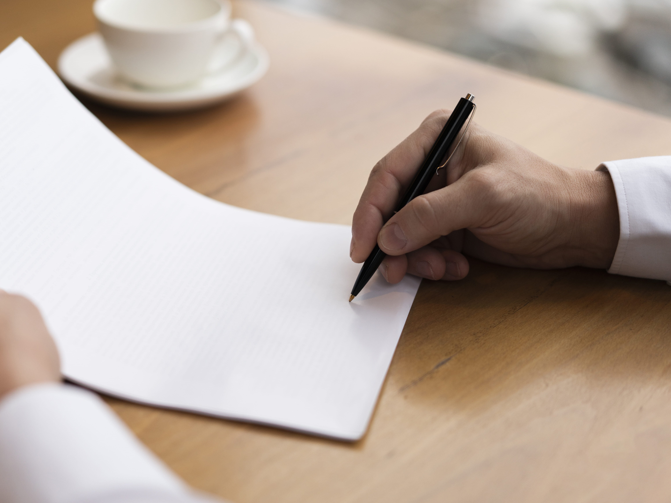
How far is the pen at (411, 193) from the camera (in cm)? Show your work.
Edge pixels: (474, 96), (348, 299)
Physical size across the line of sight ≈ 13.1 cm
Apparent size = √((474 − 348)² + (299 − 96)²) = 239 px
Focal length ≈ 1340 px
Depth = focal length × physical size ÷ apparent size = 1340 × 13.1 ÷ 239 = 73.4 cm
